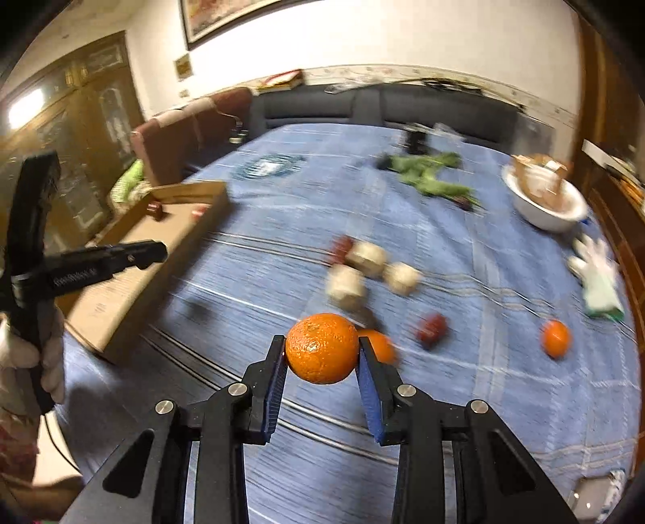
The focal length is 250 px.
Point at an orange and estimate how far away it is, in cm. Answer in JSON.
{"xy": [321, 347], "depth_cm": 10.5}
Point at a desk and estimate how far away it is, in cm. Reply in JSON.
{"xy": [504, 383], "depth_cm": 14.2}
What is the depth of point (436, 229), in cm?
26.7
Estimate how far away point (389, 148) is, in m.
0.47
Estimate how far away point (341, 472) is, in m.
0.12
